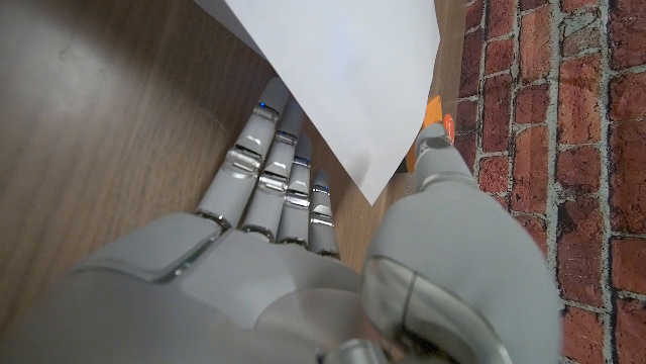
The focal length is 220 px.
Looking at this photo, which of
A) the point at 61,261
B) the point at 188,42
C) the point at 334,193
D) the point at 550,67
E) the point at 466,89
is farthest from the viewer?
the point at 466,89

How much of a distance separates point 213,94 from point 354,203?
0.183 meters

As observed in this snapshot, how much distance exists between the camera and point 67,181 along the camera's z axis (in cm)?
10.6

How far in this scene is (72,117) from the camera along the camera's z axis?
4.21 inches

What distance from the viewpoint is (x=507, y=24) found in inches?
22.62

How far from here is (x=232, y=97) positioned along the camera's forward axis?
163mm

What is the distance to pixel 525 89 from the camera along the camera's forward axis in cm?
52.3

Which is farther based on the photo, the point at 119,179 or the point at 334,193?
the point at 334,193

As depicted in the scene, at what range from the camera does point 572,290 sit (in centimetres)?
42.4

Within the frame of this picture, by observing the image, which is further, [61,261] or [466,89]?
[466,89]

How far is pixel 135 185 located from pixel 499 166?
66.0 centimetres

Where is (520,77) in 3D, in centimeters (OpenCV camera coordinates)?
(45.8, -24.6, 53.0)

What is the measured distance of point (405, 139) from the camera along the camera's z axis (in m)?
0.215

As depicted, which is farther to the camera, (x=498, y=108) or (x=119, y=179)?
(x=498, y=108)

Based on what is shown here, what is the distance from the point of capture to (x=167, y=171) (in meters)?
0.135

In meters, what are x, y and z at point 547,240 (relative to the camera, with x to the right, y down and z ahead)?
(0.452, 0.095, 0.458)

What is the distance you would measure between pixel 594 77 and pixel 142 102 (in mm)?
737

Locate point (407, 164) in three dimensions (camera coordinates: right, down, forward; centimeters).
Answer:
(11.1, -3.2, 30.8)

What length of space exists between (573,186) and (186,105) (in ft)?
2.155

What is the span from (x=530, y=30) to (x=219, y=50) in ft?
2.395

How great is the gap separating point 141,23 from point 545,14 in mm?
791

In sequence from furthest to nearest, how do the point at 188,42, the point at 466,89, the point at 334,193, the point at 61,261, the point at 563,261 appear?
the point at 466,89, the point at 563,261, the point at 334,193, the point at 188,42, the point at 61,261

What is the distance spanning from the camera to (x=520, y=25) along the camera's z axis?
554 mm
